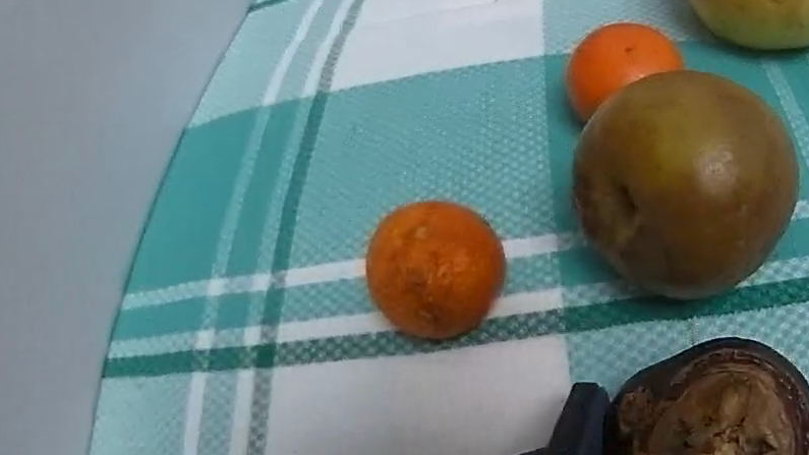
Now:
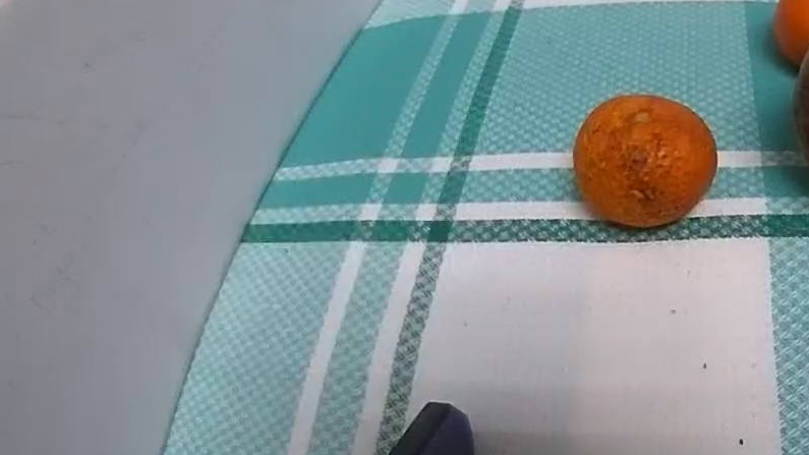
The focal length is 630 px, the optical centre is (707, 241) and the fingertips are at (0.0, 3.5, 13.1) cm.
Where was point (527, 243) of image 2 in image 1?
[342, 362]
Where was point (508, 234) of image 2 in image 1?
[324, 354]
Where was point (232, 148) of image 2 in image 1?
[72, 289]
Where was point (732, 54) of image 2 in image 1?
[529, 121]
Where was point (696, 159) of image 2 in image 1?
[478, 269]
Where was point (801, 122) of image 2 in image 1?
[580, 213]
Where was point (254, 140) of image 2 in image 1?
[93, 275]
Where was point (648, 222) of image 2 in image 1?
[446, 334]
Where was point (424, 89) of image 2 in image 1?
[242, 196]
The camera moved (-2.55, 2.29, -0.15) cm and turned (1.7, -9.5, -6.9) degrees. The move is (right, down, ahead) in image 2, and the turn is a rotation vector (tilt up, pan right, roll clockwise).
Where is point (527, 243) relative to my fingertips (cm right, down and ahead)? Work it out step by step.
Match in image 1: (342, 362)
Lens distortion: too large to triangulate
Depth by eye ≈ 14.3 cm
Right of the camera = (x - centre x) * depth / focal length = (527 - 707) * 14.3 / 630 = -4.1 cm
Down from the camera = (y - centre y) * depth / focal length = (243 - 241) * 14.3 / 630 = 0.0 cm
From the fingertips = (right, down, depth) - fingertips = (-4.1, 0.0, 14.3) - (0.0, 3.5, 13.1) = (-4.1, -3.5, 1.2) cm
Would closing now pinch that exact spot? no
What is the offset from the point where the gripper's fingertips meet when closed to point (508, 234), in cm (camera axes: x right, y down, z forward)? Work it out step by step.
Match in image 1: (324, 354)
Lens distortion: too large to triangulate
Depth by eye ≈ 14.5 cm
Right of the camera ≈ -4.8 cm
Down from the camera ≈ -0.2 cm
From the fingertips = (right, down, depth) - fingertips = (-4.8, -0.2, 14.5) - (0.0, 3.5, 13.1) = (-4.8, -3.7, 1.4) cm
Would closing now pinch that exact spot? no
